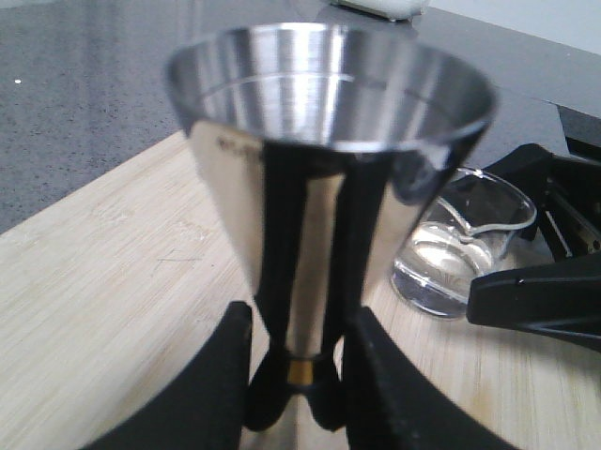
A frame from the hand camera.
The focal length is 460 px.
Find the distance between the point at (226, 436) and the camera. Use m. Digits only. 0.08
I want to know how far the point at (42, 385) is from the point at (99, 31). Use m. Digits only. 0.44
how far away is the point at (568, 384) from the camera in this shot
Use m. Digits only. 0.22
Who is nearer to the camera, the point at (573, 227) or the point at (99, 31)? point at (573, 227)
